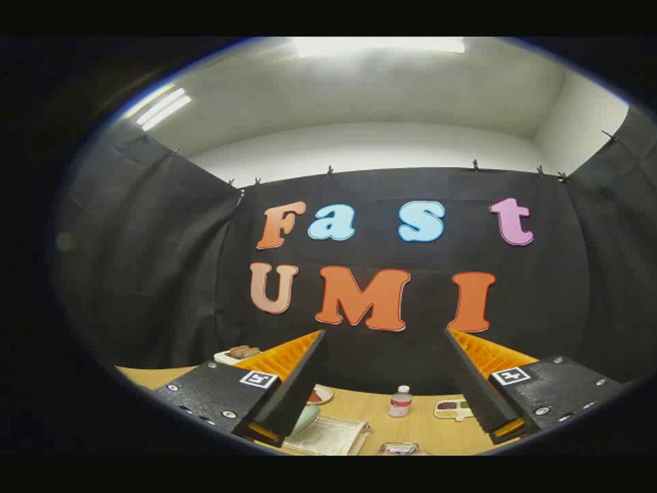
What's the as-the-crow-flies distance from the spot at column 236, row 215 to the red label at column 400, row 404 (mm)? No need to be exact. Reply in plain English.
From the spot at column 236, row 215 to the red label at column 400, row 404 it is 1258 millimeters.
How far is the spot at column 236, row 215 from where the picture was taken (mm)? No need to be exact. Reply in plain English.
From the look of it, the spot at column 236, row 215 is 1117 millimeters from the camera.
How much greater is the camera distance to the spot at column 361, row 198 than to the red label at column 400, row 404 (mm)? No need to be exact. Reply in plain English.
From the viewpoint, the spot at column 361, row 198 is farther than the red label at column 400, row 404 by approximately 426 millimeters.
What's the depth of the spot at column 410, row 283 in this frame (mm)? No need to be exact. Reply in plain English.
The range from the camera to the spot at column 410, row 283 is 638 millimeters.
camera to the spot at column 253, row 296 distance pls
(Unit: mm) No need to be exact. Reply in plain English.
The spot at column 253, row 296 has a depth from the camera of 932 millimeters.
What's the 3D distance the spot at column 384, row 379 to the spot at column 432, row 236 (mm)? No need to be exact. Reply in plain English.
Between the spot at column 384, row 379 and the spot at column 432, row 236, the distance is 588 millimeters.
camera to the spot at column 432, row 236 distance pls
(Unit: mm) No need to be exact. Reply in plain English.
The image puts the spot at column 432, row 236 at a depth of 650 millimeters.
